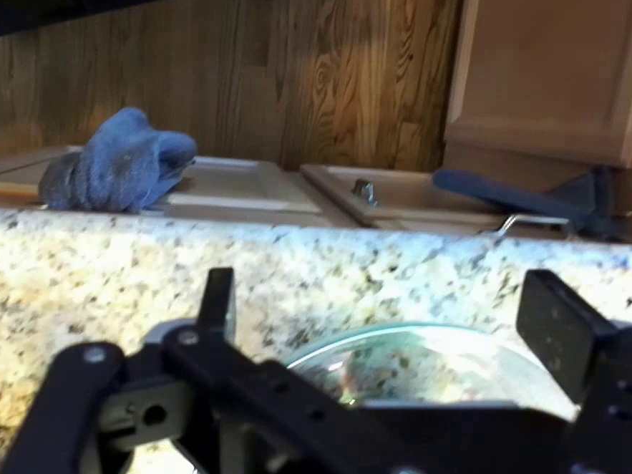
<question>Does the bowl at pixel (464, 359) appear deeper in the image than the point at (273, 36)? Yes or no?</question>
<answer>no</answer>
